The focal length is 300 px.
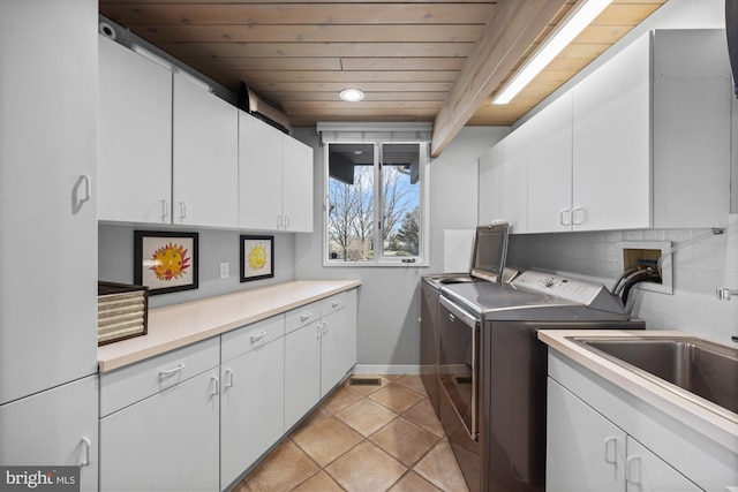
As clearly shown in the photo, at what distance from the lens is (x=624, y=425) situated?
0.93 m

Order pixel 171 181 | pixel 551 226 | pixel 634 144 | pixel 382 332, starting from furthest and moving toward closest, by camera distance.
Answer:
pixel 382 332
pixel 551 226
pixel 171 181
pixel 634 144

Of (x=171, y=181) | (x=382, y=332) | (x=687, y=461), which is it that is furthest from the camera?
(x=382, y=332)

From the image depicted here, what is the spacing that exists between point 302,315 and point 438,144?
1.80 meters

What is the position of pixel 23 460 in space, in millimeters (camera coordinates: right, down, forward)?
(-950, 590, 833)

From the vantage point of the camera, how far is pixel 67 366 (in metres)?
0.90

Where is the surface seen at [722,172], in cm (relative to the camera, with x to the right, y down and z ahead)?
(129, -27, 111)

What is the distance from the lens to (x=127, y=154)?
4.17ft

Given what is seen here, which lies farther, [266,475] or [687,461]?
[266,475]

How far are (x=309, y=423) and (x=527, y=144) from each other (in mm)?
2435

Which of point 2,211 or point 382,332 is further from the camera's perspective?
point 382,332

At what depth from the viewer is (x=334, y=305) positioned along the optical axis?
2.47m

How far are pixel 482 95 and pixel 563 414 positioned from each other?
62.9 inches

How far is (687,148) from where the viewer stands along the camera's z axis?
1.12 meters

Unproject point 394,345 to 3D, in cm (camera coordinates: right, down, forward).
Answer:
(26, 98, 298)

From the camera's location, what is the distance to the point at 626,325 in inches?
54.1

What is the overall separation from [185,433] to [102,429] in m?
0.34

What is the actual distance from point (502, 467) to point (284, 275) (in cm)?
217

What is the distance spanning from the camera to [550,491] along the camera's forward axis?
1.28 meters

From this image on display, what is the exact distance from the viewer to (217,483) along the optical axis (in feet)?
4.56

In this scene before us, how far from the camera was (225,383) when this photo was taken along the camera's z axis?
1.42 metres

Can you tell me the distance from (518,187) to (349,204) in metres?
1.56

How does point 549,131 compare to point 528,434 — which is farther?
point 549,131
